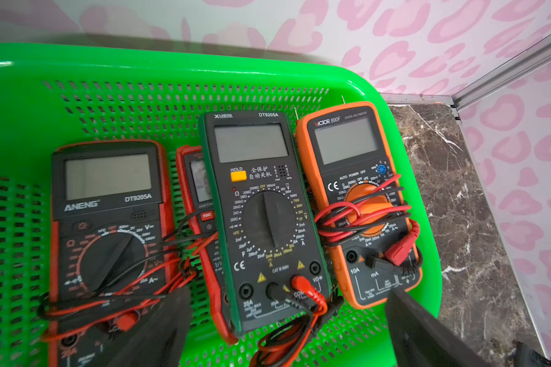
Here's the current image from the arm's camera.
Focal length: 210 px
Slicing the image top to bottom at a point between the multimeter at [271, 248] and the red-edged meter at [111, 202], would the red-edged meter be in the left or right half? left
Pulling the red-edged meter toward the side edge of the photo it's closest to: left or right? left
